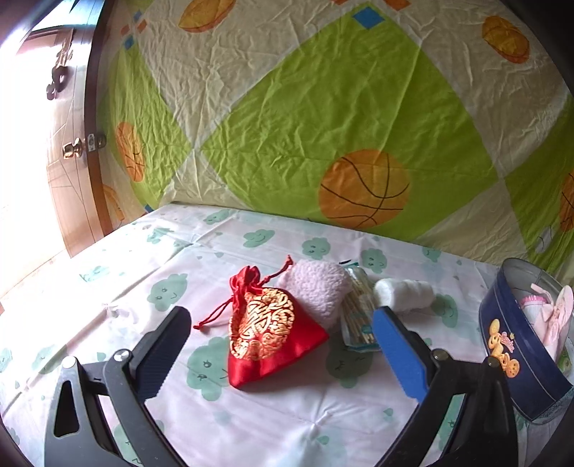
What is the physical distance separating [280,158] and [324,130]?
0.085m

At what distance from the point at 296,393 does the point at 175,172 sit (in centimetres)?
46.0

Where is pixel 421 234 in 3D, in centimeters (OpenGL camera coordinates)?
(25.4, 2.0, -33.7)

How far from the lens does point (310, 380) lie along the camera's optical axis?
0.151m

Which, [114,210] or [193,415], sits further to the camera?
[114,210]

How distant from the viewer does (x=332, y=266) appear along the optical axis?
20.5cm

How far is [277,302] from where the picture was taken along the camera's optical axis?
0.169 m

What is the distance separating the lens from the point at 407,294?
19.5 centimetres

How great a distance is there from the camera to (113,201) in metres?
0.599

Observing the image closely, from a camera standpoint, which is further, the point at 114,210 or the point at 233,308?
the point at 114,210

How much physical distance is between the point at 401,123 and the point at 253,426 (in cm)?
37.8

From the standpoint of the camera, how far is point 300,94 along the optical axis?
0.887ft

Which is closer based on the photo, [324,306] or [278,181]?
[324,306]

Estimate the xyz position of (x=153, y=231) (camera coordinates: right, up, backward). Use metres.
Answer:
(-0.240, 0.027, -0.367)

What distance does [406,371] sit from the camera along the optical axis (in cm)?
6.7

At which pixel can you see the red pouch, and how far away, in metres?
(266, 328), 0.154 metres

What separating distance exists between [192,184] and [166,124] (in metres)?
0.149

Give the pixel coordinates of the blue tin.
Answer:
(517, 355)

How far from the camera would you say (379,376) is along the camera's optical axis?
0.149 metres
